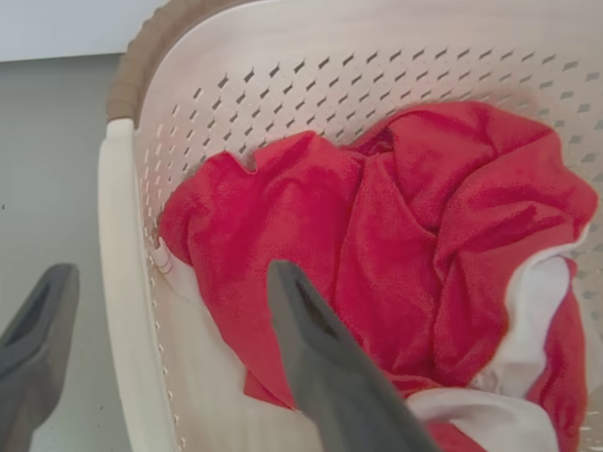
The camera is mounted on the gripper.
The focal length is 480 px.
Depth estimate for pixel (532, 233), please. Its depth is about 23.9 centimeters.
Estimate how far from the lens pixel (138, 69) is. Around 15.2 centimeters.
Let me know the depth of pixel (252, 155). Around 27.4 centimeters.
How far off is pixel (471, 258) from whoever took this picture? 23.7 centimeters from the camera.
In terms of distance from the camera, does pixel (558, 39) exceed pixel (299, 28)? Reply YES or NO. YES.
